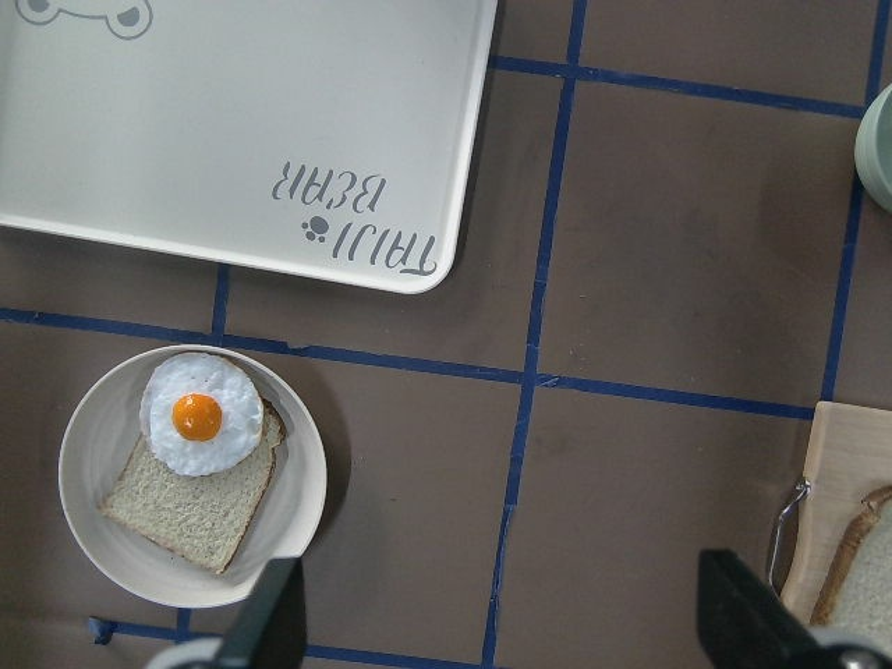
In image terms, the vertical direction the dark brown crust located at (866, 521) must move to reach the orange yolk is up.
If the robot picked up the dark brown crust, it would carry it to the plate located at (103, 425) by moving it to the left in the frame.
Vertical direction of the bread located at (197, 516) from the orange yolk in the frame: down
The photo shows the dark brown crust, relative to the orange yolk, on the right.
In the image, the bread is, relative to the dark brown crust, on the left.
